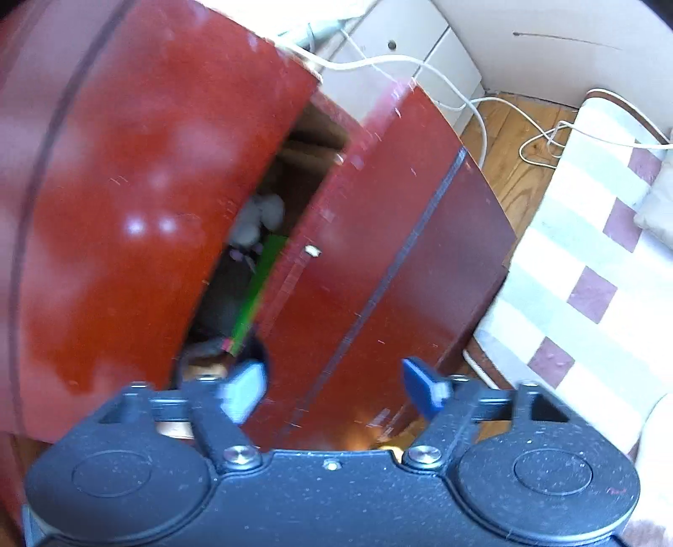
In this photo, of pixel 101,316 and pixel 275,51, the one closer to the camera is pixel 275,51.
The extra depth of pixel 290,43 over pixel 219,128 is 17.0 centimetres.
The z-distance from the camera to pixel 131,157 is 13.3 centimetres.
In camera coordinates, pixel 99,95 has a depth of 10.5 centimetres.
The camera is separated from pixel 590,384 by 28.4 centimetres.
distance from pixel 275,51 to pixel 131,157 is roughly 10.1 centimetres
